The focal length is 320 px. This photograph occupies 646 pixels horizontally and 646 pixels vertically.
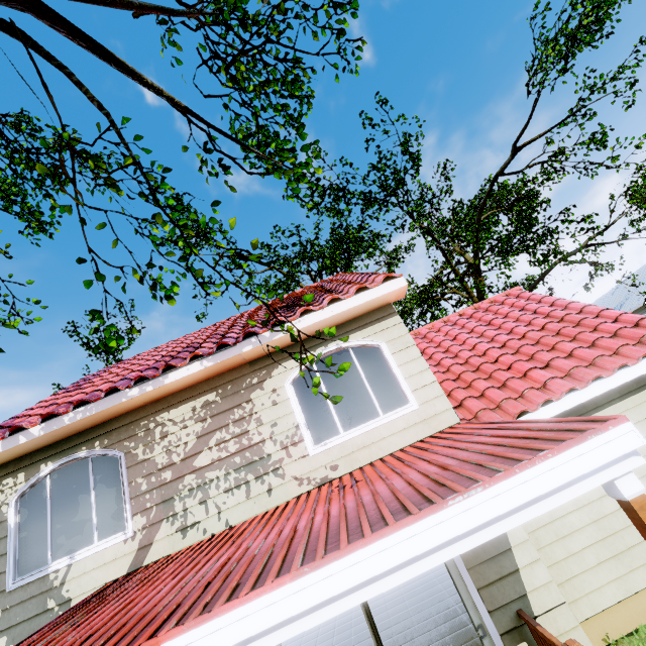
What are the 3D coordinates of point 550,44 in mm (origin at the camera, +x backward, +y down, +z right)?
(-9469, -8152, 6673)

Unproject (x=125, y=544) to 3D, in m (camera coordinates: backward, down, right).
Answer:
(-5.05, 3.46, -3.08)

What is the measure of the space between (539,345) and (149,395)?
8.32 m

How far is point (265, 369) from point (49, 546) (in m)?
4.35

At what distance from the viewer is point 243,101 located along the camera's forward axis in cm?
534

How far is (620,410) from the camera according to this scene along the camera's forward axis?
617 cm

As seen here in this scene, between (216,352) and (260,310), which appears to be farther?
(260,310)

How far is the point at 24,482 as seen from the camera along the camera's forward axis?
560 cm

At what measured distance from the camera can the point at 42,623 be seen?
15.5 feet

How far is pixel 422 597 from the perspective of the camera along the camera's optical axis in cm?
815

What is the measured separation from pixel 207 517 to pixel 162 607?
271 cm

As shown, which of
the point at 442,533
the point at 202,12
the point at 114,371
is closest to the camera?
the point at 442,533

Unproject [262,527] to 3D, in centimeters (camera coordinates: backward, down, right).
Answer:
(-393, 249, -73)

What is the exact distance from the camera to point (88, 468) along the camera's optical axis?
18.5 ft

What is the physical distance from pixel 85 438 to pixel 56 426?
0.54 m

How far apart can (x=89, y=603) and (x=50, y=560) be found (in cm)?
168

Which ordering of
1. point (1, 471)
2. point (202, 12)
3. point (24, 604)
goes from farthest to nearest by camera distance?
1. point (1, 471)
2. point (24, 604)
3. point (202, 12)

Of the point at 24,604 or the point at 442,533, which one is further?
the point at 24,604

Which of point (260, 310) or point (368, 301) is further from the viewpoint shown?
point (260, 310)

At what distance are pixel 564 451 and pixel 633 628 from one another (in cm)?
555

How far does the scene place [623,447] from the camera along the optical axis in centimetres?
219

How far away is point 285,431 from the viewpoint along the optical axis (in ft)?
18.2

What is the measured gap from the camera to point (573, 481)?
221cm
